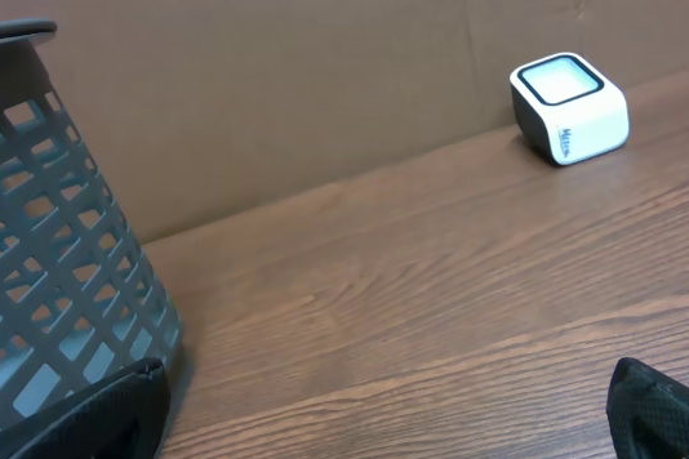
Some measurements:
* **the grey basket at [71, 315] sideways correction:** Left: 7.4 in
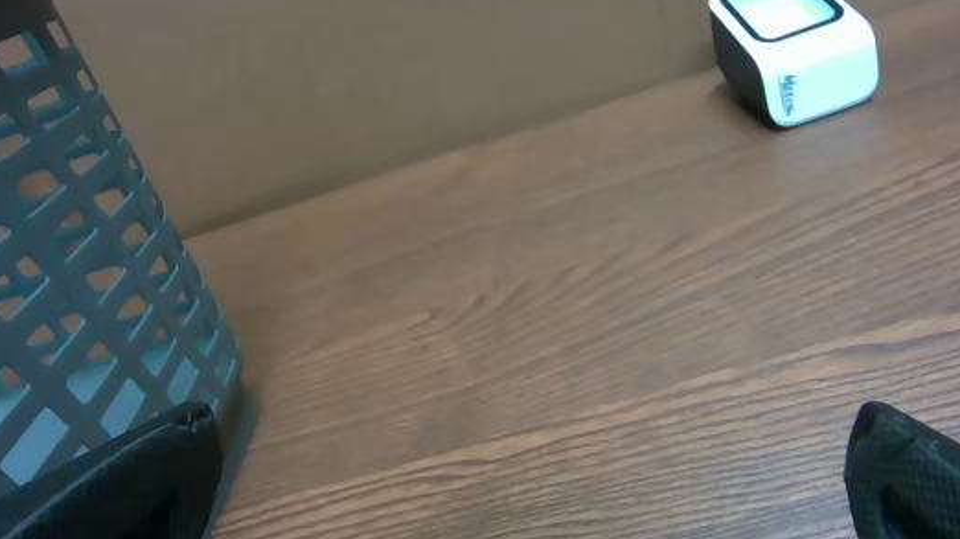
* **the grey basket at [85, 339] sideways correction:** Left: 7.3 in
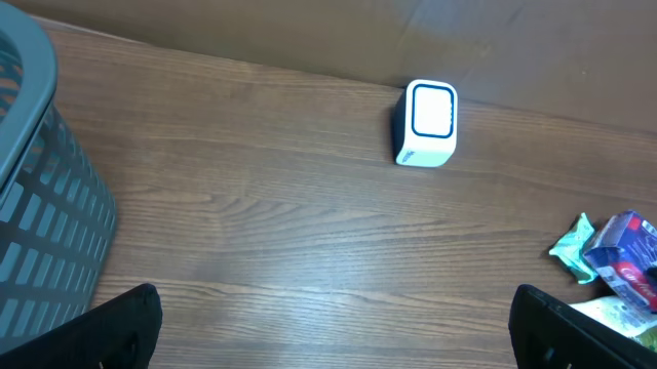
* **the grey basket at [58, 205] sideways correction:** Left: 9.3 in
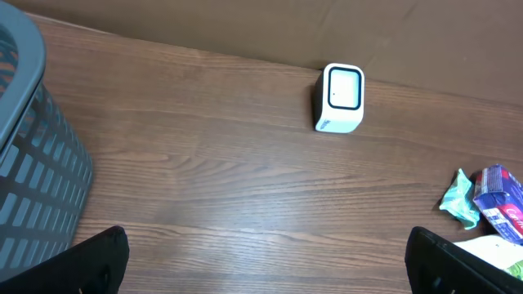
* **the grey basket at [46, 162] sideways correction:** Left: 9.3 in
